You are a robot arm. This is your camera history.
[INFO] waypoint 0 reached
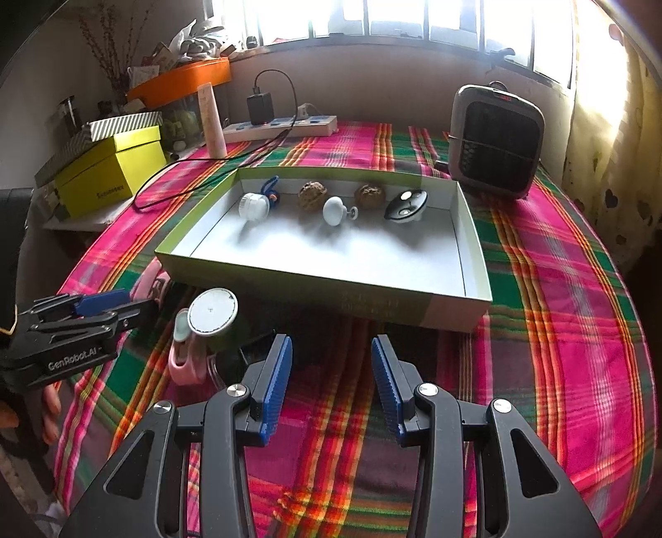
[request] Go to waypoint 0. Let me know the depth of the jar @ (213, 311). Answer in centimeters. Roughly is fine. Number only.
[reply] 14
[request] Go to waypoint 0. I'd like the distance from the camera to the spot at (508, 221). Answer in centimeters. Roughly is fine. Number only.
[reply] 23
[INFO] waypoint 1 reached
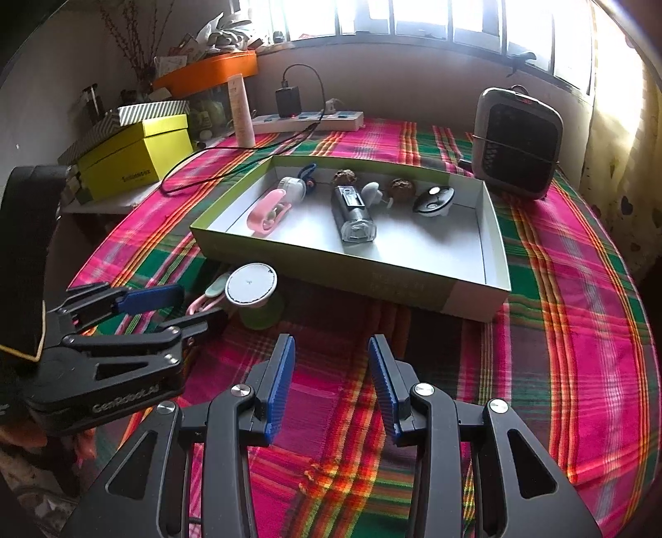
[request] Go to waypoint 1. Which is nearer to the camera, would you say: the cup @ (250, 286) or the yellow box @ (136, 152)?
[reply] cup
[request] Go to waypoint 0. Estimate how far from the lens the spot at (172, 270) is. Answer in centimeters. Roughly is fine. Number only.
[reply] 18
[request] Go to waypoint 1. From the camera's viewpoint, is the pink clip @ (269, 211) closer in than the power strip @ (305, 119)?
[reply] yes
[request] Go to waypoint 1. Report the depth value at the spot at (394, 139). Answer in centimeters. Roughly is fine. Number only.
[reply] 39
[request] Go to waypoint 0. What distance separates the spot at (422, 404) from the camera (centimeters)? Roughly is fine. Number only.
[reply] 7
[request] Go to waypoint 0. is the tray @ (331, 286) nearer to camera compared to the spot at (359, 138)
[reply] yes
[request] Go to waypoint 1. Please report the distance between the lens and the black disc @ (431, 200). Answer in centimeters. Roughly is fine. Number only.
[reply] 22
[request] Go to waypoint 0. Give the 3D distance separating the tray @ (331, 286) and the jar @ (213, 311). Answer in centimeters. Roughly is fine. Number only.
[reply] 7
